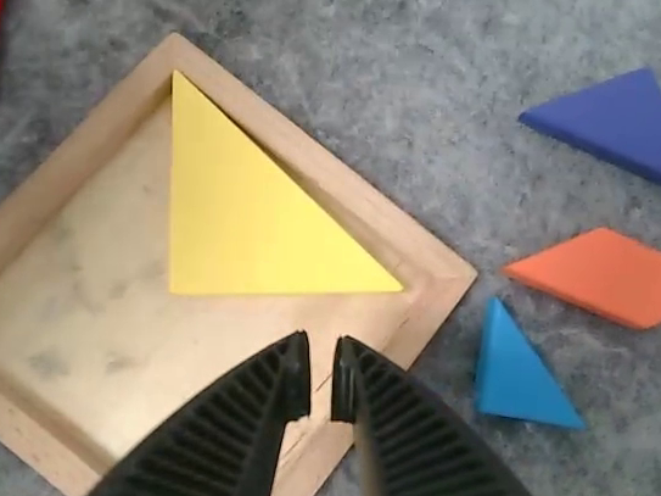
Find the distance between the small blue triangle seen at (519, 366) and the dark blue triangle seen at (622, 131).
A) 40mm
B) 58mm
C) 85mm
C)
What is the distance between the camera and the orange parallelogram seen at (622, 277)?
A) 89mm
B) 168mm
B)
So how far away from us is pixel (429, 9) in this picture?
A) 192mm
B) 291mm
A)
